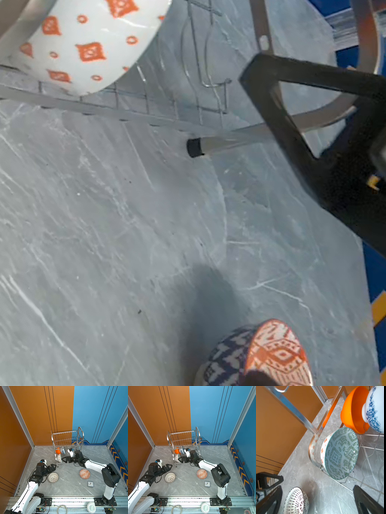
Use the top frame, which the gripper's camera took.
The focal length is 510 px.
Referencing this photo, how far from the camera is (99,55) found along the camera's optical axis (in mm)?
205

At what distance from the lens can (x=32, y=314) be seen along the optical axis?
0.305 m

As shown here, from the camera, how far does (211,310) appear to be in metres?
0.483

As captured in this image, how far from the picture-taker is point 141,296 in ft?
1.319

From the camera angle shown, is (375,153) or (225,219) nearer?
(375,153)

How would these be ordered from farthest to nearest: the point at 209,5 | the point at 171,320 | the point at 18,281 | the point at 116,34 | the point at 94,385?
1. the point at 209,5
2. the point at 171,320
3. the point at 94,385
4. the point at 18,281
5. the point at 116,34

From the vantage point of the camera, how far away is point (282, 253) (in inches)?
24.49

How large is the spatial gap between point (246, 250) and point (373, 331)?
0.326 m

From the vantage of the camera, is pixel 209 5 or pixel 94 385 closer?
pixel 94 385

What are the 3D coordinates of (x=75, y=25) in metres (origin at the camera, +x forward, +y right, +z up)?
(0.192, -0.043, 0.061)

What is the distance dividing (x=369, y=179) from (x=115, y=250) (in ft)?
0.547

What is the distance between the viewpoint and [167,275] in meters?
0.435

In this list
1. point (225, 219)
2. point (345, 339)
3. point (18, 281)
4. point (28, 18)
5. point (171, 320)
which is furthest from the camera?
point (345, 339)

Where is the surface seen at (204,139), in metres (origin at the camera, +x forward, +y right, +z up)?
(0.482, 0.008, 0.045)

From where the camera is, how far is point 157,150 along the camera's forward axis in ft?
1.460

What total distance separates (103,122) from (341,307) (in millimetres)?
452

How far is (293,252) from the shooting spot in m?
0.651

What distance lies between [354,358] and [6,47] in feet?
2.180

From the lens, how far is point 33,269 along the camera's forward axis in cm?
30.9

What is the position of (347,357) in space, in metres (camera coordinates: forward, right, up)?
(0.730, 0.159, -0.172)

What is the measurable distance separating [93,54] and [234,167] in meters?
0.365

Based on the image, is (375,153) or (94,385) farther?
(94,385)

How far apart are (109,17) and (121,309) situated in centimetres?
23.3
